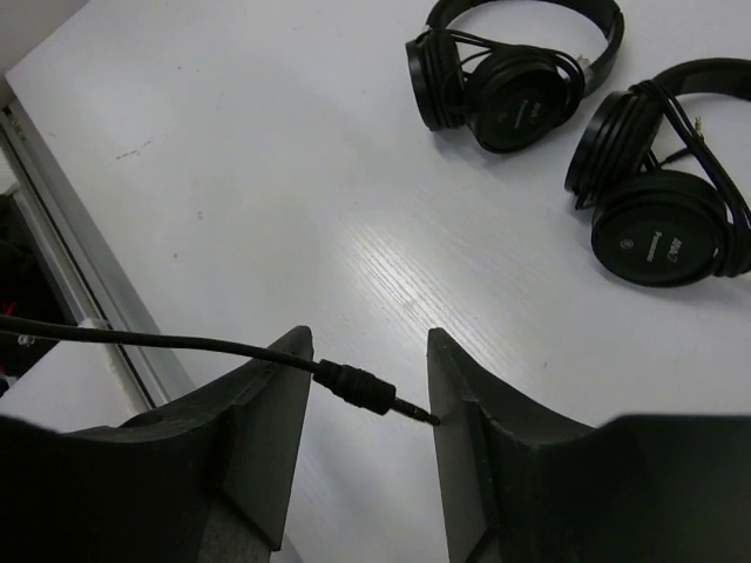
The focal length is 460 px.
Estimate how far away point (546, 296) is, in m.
0.30
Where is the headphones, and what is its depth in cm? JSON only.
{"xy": [522, 90], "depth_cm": 29.4}
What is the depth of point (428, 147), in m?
0.36
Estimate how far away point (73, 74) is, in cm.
52.2
